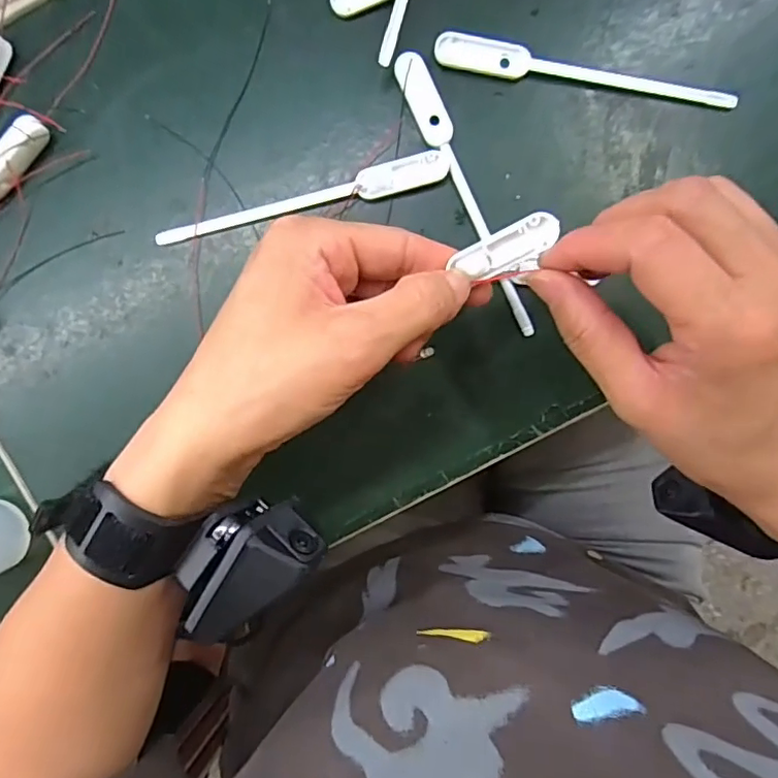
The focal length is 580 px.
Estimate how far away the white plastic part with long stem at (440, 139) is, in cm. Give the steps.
Opposite edges: (402, 52), (531, 337)
Physical size: about 15.2 cm
Apparent size = sqrt((531 - 402)^2 + (337 - 52)^2) = 313 px
Depth = focal length * physical size / apparent size = 580 * 15.2 / 313 = 28.2 cm
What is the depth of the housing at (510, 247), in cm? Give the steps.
Opposite edges: (448, 270), (553, 215)
Physical size: about 4.6 cm
Apparent size = sqrt((553 - 448)^2 + (270 - 215)^2) = 119 px
Depth = focal length * physical size / apparent size = 580 * 4.6 / 119 = 22.4 cm
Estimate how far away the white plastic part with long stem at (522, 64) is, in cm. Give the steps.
Opposite edges: (434, 46), (737, 106)
Physical size: about 14.8 cm
Apparent size = sqrt((737 - 434)^2 + (106 - 46)^2) = 309 px
Depth = focal length * physical size / apparent size = 580 * 14.8 / 309 = 27.8 cm
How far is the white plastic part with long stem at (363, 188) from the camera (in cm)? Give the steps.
Opposite edges: (156, 244), (449, 162)
Physical size: about 14.9 cm
Apparent size = sqrt((449 - 156)^2 + (244 - 162)^2) = 304 px
Depth = focal length * physical size / apparent size = 580 * 14.9 / 304 = 28.4 cm
